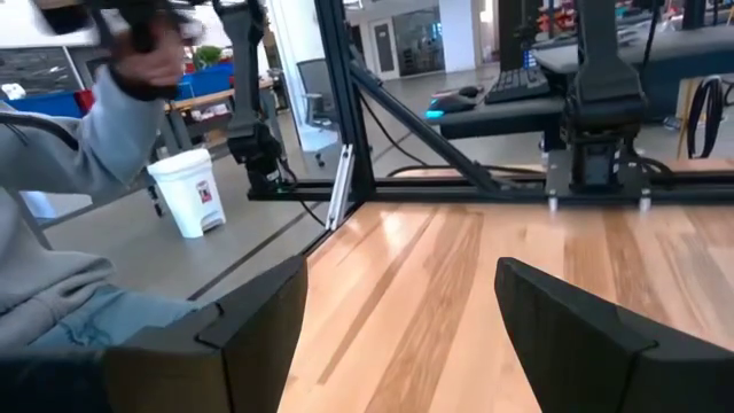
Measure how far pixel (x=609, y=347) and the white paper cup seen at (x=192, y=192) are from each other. Approx. 3.1 m
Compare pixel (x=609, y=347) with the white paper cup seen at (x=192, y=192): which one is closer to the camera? Pixel (x=609, y=347)
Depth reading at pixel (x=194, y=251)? Approx. 2.7 m
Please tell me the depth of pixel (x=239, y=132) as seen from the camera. Approx. 0.7 m
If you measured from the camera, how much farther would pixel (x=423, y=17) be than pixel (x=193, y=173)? Approx. 1.8 m
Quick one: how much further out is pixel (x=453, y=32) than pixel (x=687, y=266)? Approx. 4.2 m
